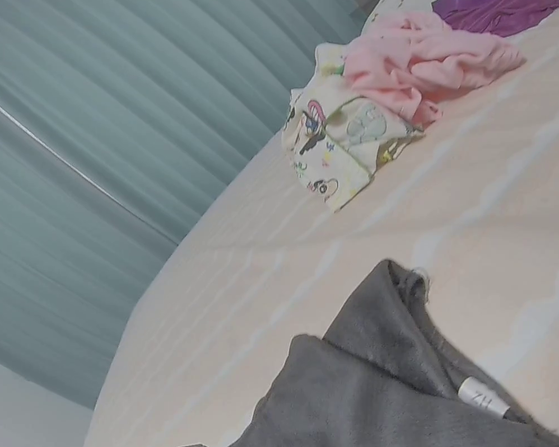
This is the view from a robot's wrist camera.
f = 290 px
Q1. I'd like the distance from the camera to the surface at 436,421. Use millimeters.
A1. 70

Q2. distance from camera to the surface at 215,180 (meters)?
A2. 1.612

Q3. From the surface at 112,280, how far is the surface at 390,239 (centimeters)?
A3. 188.8

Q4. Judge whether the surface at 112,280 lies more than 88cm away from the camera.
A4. yes

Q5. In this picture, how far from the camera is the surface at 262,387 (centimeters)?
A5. 18.6

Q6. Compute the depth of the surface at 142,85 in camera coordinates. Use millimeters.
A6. 1411

